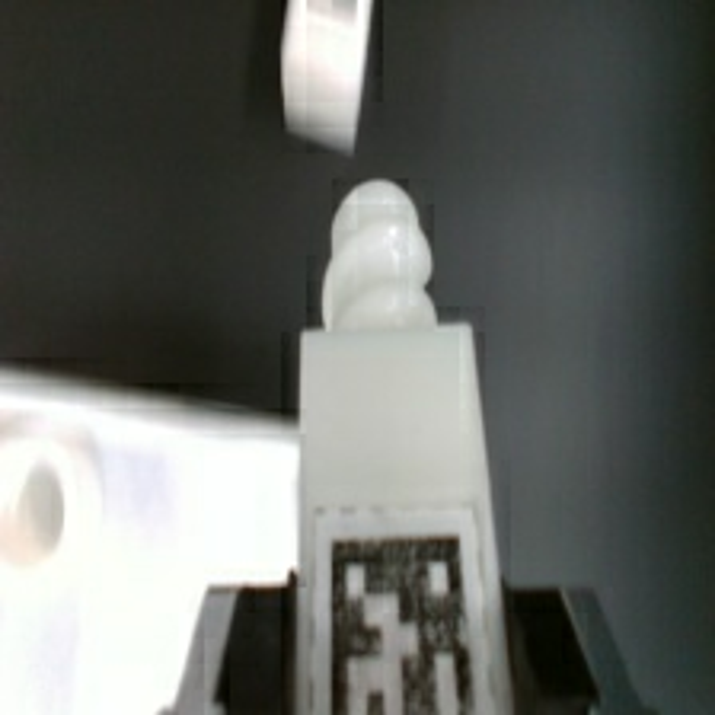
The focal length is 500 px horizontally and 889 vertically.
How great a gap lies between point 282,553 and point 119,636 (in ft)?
0.209

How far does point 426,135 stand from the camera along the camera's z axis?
0.224 metres

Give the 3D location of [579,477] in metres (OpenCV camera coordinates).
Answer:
(0.096, 0.031, 0.224)

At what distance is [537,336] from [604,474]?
0.149ft

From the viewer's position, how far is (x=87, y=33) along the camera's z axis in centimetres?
20.9

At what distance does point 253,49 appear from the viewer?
21.7 centimetres

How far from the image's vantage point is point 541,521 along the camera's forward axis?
0.725ft

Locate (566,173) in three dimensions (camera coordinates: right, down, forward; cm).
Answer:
(9.3, -4.6, 23.1)

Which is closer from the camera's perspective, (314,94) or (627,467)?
(314,94)

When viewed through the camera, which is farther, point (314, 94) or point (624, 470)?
point (624, 470)

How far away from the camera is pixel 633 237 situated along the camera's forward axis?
233 mm

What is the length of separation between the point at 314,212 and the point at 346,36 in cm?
4.4

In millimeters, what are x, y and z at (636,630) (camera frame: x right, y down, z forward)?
(121, 69, 223)

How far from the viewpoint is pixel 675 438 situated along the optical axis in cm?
23.0

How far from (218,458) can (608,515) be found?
0.169 metres

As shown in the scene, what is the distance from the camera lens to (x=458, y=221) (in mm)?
224

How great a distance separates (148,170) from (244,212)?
0.040m

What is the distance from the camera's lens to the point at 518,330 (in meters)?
0.224

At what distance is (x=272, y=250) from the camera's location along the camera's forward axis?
214mm

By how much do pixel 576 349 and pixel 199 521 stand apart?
0.550 feet

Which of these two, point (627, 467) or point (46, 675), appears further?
point (627, 467)
